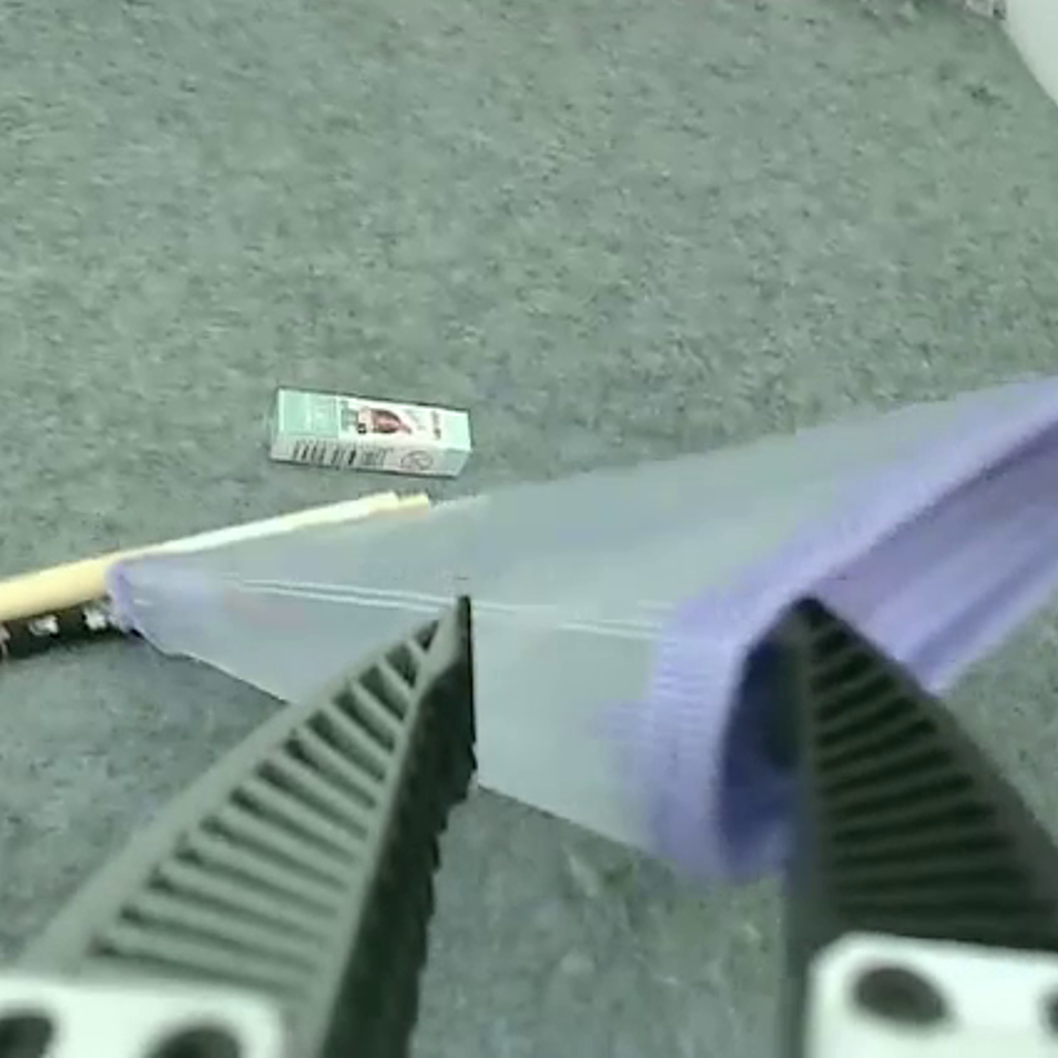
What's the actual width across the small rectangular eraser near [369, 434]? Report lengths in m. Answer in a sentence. A gripper closing on the small rectangular eraser near [369, 434] needs an opening of about 0.021 metres.
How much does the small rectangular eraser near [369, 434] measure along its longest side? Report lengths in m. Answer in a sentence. Judging from the image, the small rectangular eraser near [369, 434] is about 0.060 metres long.
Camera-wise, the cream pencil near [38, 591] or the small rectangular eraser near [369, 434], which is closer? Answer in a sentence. Depth-wise, of the cream pencil near [38, 591] and the small rectangular eraser near [369, 434], the nearer is the cream pencil.
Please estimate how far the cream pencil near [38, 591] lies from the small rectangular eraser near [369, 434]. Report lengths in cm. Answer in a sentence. In the real scene, the cream pencil near [38, 591] and the small rectangular eraser near [369, 434] are separated by 10.0 centimetres, point to point.
